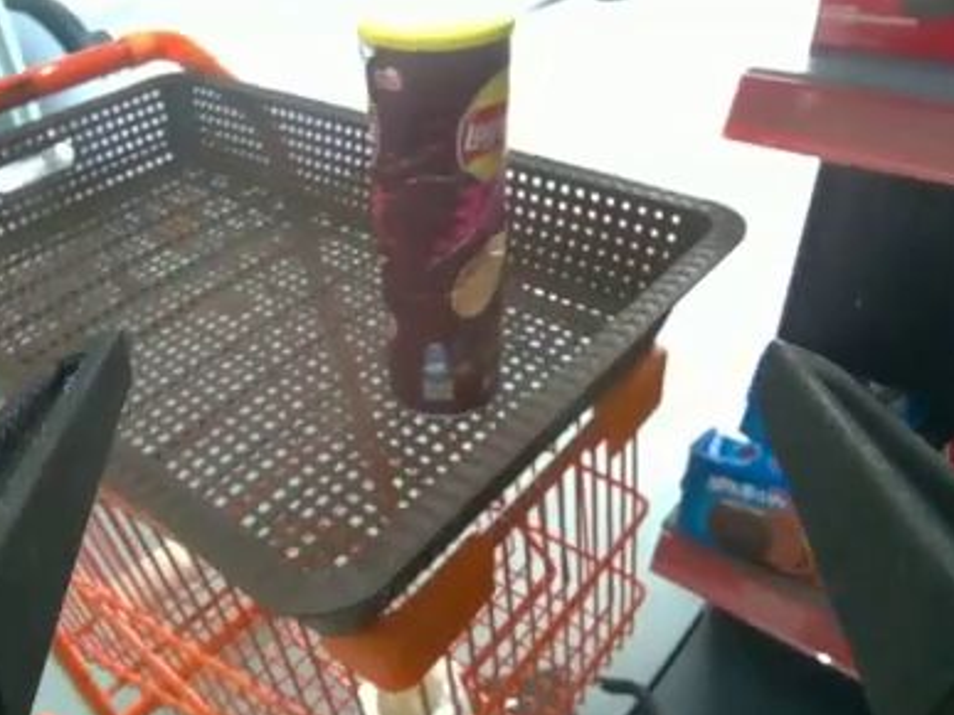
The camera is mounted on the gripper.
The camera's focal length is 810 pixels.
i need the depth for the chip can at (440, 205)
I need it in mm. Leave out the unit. 381
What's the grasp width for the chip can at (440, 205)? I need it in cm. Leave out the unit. 6.5
